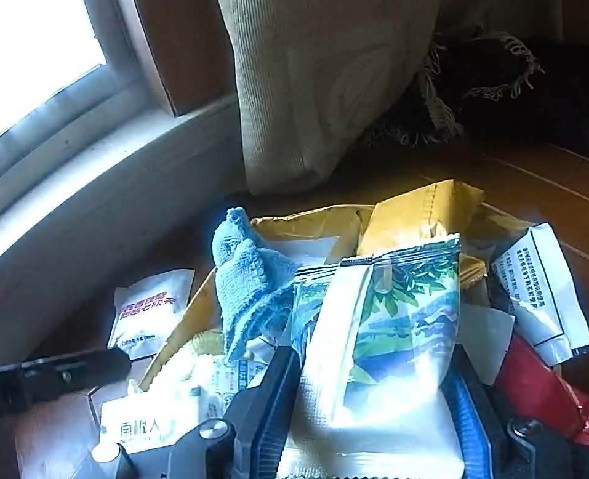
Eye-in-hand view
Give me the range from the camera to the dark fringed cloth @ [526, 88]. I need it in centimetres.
30.8 centimetres.
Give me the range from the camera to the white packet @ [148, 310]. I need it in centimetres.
25.7 centimetres.
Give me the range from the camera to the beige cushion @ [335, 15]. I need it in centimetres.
23.1 centimetres.
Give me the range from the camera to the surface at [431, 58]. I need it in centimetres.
32.1 centimetres.
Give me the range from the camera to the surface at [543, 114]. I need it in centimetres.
29.7 centimetres.
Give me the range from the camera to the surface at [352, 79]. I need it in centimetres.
26.7 centimetres.
